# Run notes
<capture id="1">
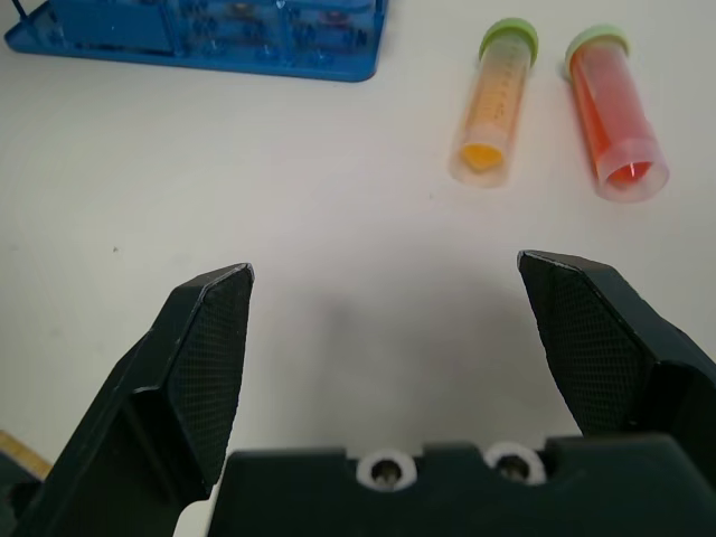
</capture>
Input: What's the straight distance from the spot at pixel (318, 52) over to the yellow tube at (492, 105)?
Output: Best guess: 11.4 centimetres.
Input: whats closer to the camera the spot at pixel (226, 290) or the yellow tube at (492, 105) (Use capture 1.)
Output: The spot at pixel (226, 290) is the nearer one.
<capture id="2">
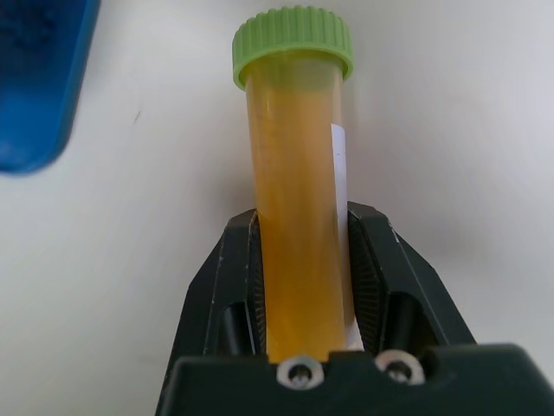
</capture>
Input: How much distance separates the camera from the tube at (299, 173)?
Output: Somewhere near 8.4 centimetres.
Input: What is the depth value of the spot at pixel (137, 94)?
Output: It's about 11.5 centimetres away.
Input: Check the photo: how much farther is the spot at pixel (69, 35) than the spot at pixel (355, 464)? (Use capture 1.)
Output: About 21.4 centimetres further away.
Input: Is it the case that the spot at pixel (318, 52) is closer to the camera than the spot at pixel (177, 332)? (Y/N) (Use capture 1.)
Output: N
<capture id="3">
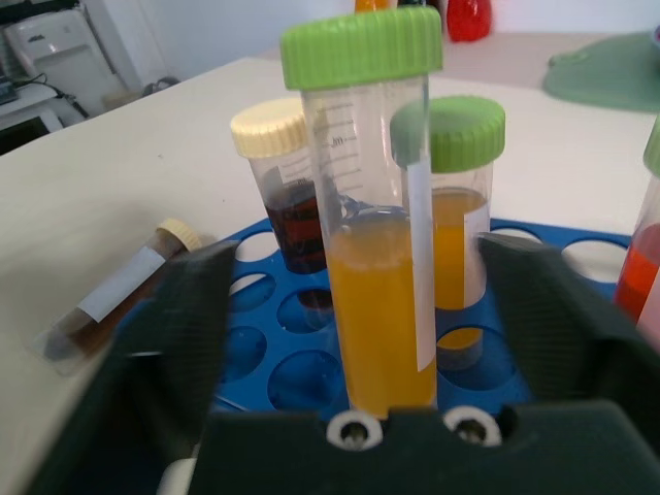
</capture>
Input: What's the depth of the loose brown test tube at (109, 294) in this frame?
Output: 24.2 centimetres from the camera.
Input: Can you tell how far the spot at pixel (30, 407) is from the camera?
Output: Somewhere near 21.8 centimetres.
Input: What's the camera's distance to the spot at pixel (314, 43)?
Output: Somewhere near 7.9 centimetres.
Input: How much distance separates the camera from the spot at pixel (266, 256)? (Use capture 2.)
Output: Roughly 8.9 centimetres.
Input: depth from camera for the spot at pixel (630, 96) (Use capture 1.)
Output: 20.8 centimetres from the camera.
